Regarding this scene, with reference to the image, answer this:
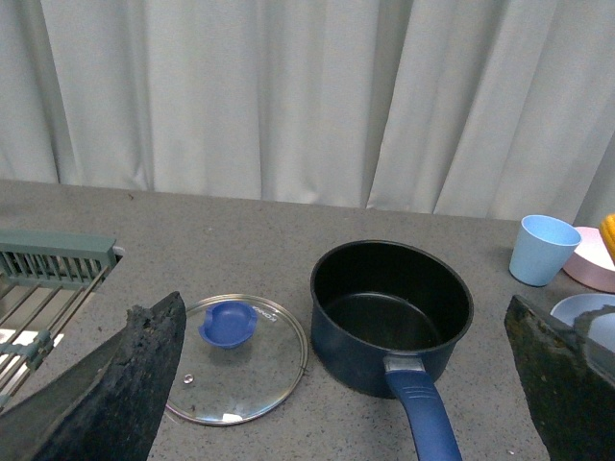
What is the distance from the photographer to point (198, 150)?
67.4cm

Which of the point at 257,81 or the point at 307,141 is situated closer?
the point at 257,81

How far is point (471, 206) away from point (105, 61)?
0.667m

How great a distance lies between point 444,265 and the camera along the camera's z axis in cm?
44.5

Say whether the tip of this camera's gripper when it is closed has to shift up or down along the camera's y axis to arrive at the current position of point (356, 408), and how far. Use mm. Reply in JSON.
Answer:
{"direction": "down", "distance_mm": 151}

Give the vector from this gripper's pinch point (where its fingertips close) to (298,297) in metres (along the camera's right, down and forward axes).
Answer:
(-0.022, 0.061, 0.405)

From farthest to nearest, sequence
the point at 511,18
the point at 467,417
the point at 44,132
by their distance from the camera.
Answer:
the point at 44,132, the point at 511,18, the point at 467,417

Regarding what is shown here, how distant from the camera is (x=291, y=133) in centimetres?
65.5

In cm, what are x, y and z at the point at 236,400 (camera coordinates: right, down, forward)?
(-6.9, 16.0, 37.5)

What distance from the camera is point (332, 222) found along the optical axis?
67.2cm

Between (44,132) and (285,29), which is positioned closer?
(285,29)

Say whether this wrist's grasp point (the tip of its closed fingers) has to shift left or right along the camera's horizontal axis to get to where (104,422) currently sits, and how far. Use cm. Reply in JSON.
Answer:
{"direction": "left", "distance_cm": 4.6}

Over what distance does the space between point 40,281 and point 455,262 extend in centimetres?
65.5

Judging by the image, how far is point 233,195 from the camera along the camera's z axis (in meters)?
0.719

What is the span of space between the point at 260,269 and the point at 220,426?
0.236 meters

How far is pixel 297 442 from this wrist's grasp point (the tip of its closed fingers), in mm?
297

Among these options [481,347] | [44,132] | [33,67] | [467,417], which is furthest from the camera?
[44,132]

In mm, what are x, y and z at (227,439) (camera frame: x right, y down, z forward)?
(-72, 183, 345)

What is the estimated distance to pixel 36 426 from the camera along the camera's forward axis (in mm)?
58

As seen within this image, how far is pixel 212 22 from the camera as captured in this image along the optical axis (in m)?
0.556

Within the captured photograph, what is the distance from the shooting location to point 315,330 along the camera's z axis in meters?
0.408

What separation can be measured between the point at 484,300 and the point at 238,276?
0.343m

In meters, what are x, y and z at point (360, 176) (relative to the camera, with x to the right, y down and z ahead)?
(0.094, -0.107, 0.677)

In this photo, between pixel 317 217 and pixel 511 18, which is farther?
pixel 317 217

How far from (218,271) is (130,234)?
176 mm

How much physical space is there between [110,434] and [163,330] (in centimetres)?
2.2

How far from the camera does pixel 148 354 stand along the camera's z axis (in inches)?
3.09
